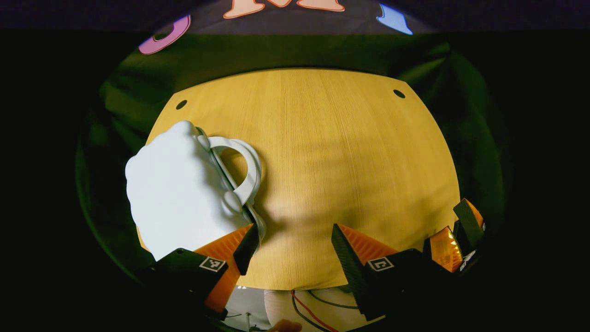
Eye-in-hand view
<question>Straight-line distance, the small white cloud-shaped suitcase @ 179,193 to the wooden table @ 346,161? (Unit: cm)</question>
<answer>31.7 cm or so.</answer>
<question>Which object lies further away from the lens, point 392,204 or the small white cloud-shaped suitcase @ 179,193?</question>
<answer>Probably point 392,204.</answer>
<question>Camera distance of the wooden table @ 346,161? (Unit: cm)</question>
<answer>The depth is 29.6 cm.</answer>
<question>Which is more close to camera, point 382,104 or point 414,213?</question>
<answer>Point 414,213 is closest.</answer>
<question>Estimate the camera's range to point 374,263. (Unit: cm)</question>
<answer>6.7 cm from the camera.</answer>
<question>How far is point 417,167 from where the picture was taken? (Unit: cm)</question>
<answer>Close to 29.1 cm.</answer>
